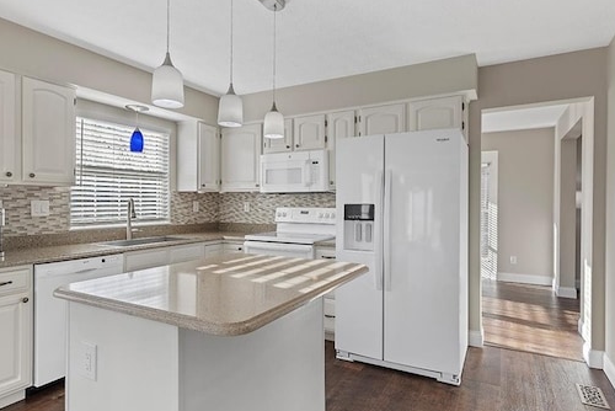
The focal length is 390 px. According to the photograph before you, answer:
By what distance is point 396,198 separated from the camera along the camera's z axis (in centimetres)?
300

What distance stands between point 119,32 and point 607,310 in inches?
164

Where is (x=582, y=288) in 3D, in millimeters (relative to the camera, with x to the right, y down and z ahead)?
(2758, 833, 4050)

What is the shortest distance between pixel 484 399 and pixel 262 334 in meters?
1.77

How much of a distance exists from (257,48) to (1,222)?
2.23 metres

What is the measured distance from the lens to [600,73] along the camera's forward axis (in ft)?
10.4

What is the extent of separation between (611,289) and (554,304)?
2294 millimetres

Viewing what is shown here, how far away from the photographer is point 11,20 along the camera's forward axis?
2562 mm

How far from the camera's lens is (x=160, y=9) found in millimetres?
2446

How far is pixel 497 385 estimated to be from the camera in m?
2.83

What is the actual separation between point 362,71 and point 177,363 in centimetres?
322

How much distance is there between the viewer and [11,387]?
2.37 m

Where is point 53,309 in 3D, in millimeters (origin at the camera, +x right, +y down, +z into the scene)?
(-1688, 689, 2547)

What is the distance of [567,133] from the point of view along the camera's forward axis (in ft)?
16.1

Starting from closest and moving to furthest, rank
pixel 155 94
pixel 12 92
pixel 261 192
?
pixel 155 94, pixel 12 92, pixel 261 192

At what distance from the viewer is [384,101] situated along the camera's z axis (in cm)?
371

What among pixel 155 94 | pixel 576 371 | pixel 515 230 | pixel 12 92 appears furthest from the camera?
pixel 515 230

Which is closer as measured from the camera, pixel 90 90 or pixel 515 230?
pixel 90 90

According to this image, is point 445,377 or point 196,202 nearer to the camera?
point 445,377

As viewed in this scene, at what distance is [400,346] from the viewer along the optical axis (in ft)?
9.78

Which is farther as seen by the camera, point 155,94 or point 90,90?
point 90,90

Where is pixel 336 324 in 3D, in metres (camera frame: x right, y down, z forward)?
(0.23, 0.98, 3.26)

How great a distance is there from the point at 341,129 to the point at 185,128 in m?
1.80
